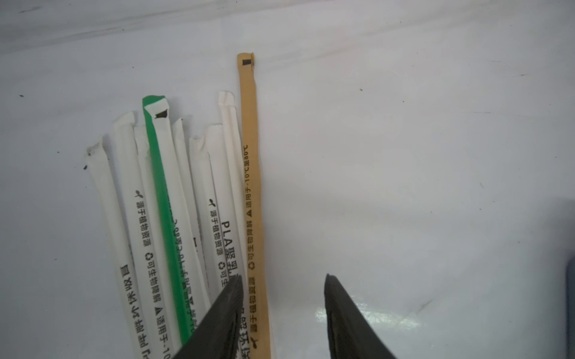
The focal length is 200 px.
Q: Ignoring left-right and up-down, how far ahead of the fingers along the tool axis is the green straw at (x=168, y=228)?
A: Roughly 37 mm.
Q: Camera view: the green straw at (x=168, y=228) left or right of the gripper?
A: Confirmed: left.
